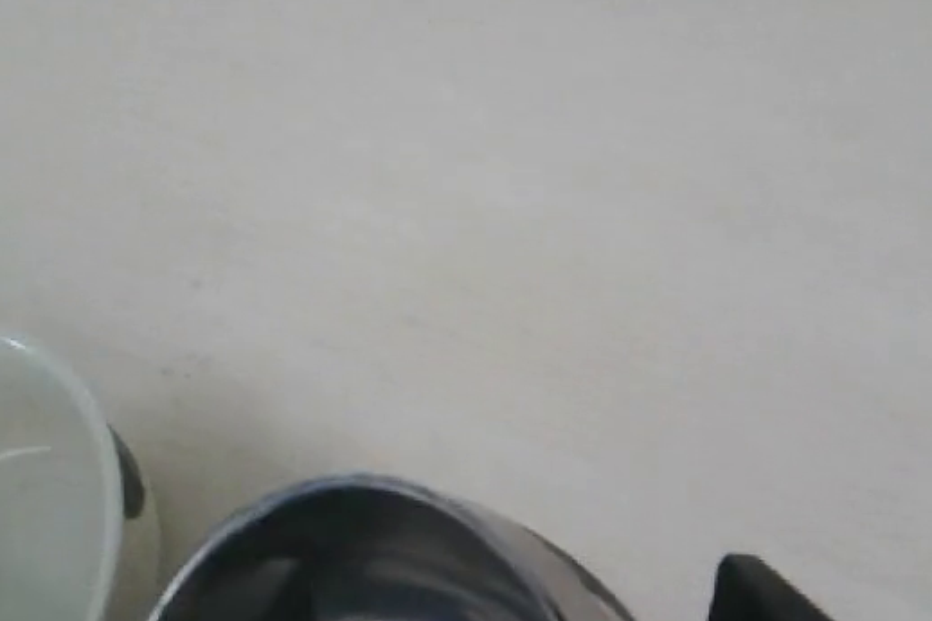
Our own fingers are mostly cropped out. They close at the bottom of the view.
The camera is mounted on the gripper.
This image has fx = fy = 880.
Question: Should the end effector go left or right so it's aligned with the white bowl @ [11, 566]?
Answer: left

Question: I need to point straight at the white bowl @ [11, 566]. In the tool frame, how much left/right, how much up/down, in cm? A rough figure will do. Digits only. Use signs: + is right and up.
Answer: (-15, -8)

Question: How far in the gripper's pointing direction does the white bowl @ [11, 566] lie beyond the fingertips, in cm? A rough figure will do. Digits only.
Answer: 14

